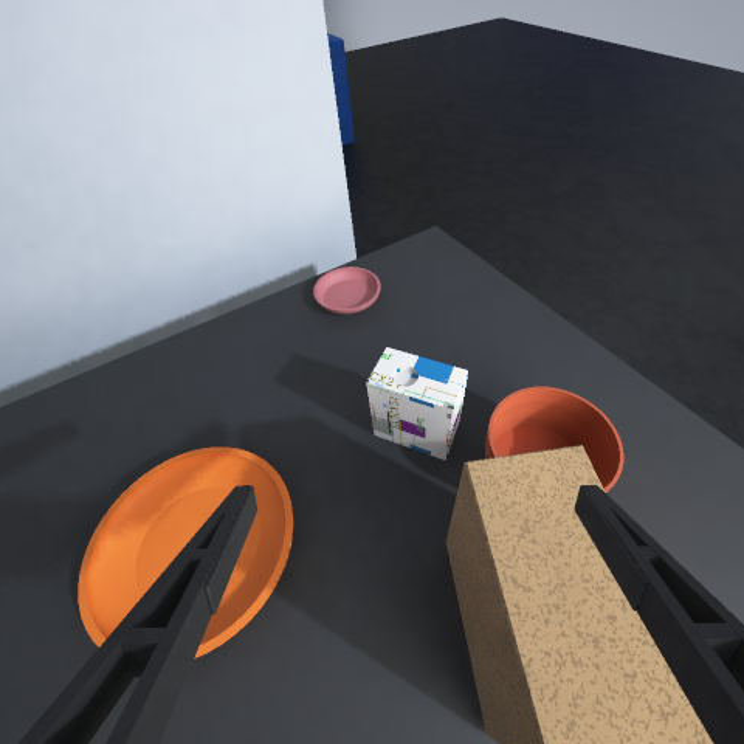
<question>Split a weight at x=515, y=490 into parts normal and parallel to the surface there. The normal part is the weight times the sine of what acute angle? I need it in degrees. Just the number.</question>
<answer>90</answer>
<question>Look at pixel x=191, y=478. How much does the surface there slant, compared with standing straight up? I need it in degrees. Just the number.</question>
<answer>69</answer>
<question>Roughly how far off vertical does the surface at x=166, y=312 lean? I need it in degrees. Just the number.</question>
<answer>0</answer>
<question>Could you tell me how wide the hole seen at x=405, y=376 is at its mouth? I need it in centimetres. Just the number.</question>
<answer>1.7</answer>
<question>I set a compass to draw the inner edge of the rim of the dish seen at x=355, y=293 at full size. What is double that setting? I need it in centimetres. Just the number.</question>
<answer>6.6</answer>
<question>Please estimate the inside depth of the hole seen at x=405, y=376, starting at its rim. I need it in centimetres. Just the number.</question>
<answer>0.5</answer>
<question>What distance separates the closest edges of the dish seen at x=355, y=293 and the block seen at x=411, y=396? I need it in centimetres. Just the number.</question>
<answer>11.2</answer>
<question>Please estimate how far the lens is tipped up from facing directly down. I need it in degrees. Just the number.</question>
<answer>39</answer>
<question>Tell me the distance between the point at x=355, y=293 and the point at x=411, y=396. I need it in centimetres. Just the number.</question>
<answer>20.8</answer>
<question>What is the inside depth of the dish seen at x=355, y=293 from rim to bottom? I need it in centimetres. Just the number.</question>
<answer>1.1</answer>
